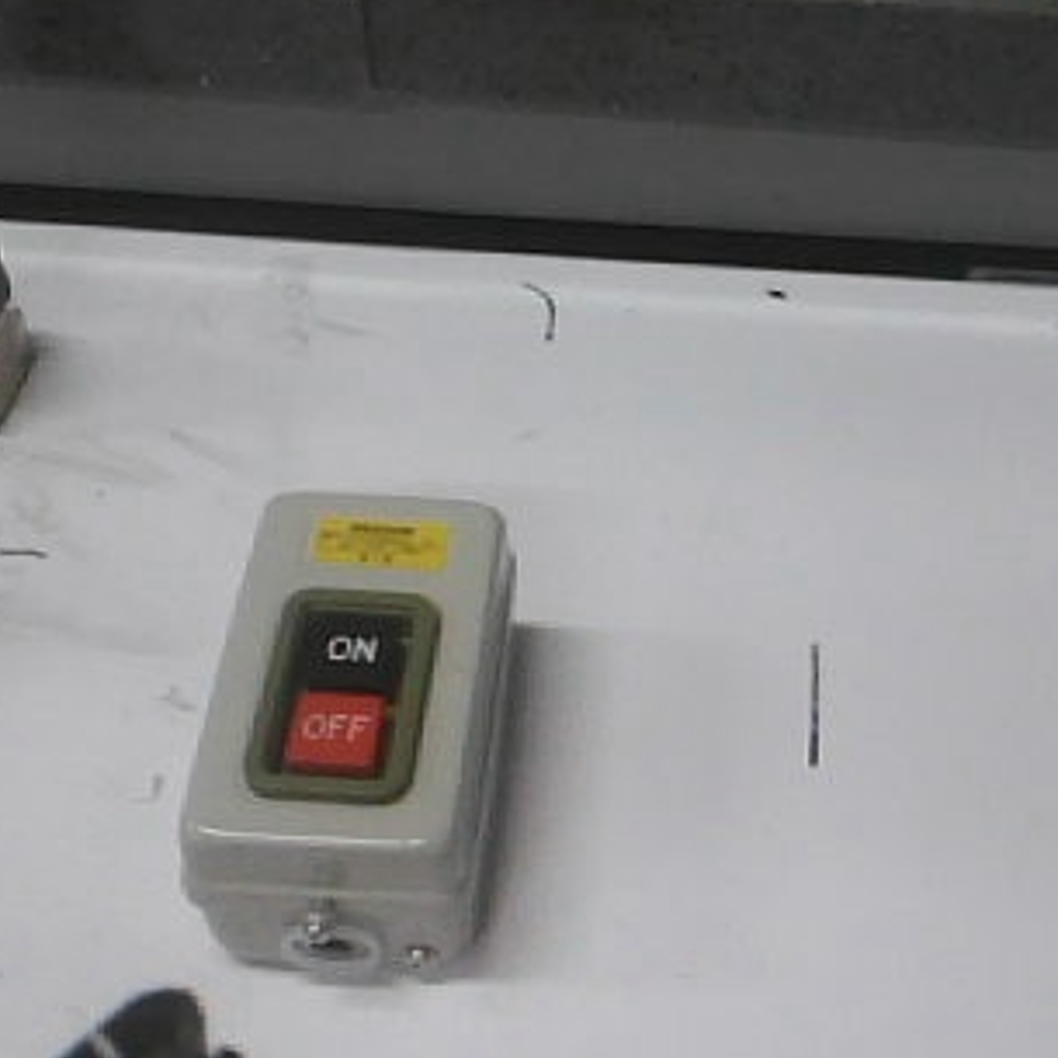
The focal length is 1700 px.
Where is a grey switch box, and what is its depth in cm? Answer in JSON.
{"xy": [338, 809], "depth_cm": 33.4}
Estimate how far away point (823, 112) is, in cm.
47.1
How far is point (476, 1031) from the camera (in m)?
0.360
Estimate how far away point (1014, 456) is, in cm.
47.6
